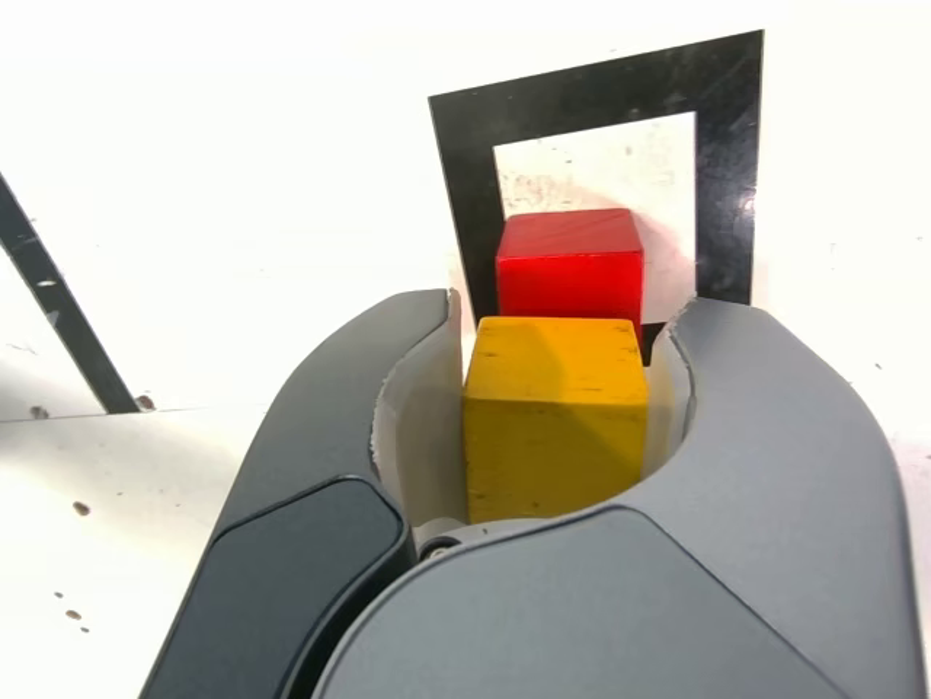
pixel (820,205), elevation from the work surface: 0.0 cm
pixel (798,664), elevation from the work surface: 15.8 cm
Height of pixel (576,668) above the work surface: 16.0 cm
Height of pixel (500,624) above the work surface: 15.7 cm
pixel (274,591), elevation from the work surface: 15.3 cm
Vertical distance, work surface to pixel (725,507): 14.1 cm
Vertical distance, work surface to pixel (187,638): 15.9 cm
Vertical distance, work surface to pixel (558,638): 15.8 cm
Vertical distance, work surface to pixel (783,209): 0.0 cm
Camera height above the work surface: 19.0 cm
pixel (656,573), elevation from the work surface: 15.0 cm
